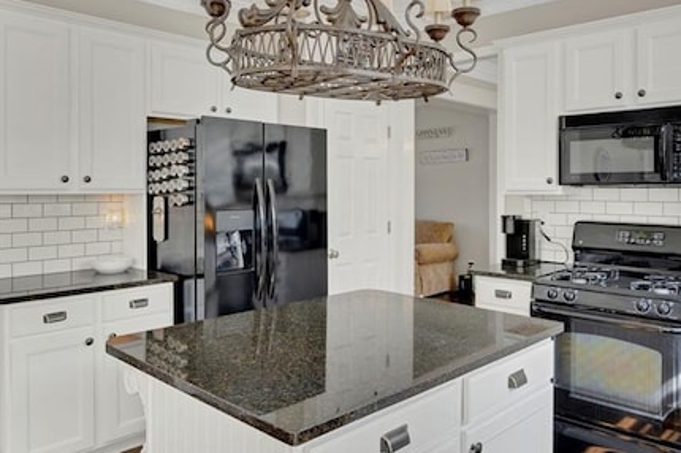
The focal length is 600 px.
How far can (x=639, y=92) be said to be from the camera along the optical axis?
10.0ft

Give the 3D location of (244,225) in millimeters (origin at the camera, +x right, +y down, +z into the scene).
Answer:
(-535, -8, 3363)

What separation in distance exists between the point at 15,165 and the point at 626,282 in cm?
309

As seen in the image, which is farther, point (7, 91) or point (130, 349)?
point (7, 91)

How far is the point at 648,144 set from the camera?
9.92 feet

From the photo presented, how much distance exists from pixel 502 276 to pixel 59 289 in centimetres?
228

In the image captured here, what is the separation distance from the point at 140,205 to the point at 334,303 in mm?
1608

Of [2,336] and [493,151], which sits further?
[493,151]

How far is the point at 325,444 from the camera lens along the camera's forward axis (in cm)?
140

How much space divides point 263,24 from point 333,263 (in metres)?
2.63

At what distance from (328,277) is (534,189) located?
4.87 feet

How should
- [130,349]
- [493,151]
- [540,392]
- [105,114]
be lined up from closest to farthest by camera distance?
1. [130,349]
2. [540,392]
3. [105,114]
4. [493,151]

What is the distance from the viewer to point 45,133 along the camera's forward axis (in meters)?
2.99

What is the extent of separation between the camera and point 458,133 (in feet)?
27.7

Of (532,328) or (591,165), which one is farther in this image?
(591,165)

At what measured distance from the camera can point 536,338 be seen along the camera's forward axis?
6.71 ft

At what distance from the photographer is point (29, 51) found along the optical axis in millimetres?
2908

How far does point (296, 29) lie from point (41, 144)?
6.50 ft

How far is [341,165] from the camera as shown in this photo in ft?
13.9

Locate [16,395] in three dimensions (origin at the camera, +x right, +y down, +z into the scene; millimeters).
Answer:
(-1459, 755, 2771)

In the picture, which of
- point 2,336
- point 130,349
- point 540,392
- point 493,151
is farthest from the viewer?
point 493,151

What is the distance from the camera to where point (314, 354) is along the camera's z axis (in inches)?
72.4

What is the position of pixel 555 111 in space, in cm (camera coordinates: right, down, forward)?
(122, -65, 336)
